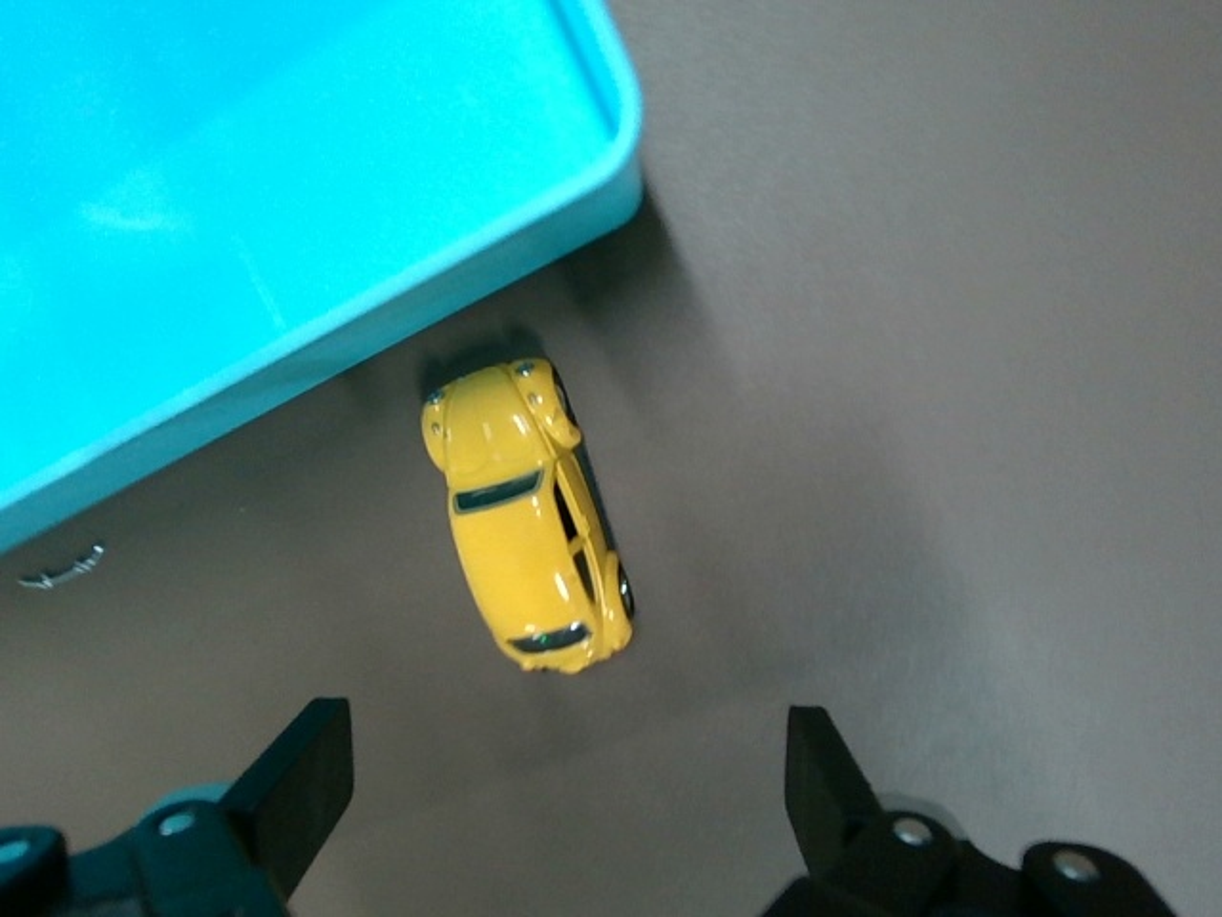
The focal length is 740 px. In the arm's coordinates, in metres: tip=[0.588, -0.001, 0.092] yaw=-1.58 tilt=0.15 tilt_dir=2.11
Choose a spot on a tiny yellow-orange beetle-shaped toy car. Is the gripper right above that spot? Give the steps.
Tiny yellow-orange beetle-shaped toy car: at (526, 512)
Going straight down, the gripper lands at: (617, 613)
Error right in the image ≈ -0.026 m
Error up in the image ≈ 0.038 m
Image right, in the arm's axes = (cos(yaw), sin(yaw)) = (cos(-1.58), sin(-1.58)) = (-0.009, -1.000)
Image up, in the arm's axes = (-sin(yaw), cos(yaw)) = (1.000, -0.009)
Move = error right × image right + error up × image up = -0.026 × (-0.009, -1.000) + 0.038 × (1.000, -0.009) = (0.038, 0.026) m
Goal = tip + move = (0.588, -0.001) + (0.038, 0.026) = (0.626, 0.025) m
Distance to move = √(0.038² + 0.026²) = 0.046 m
Lined up (within 0.02 m)? 0.046 ≥ 0.02, so no
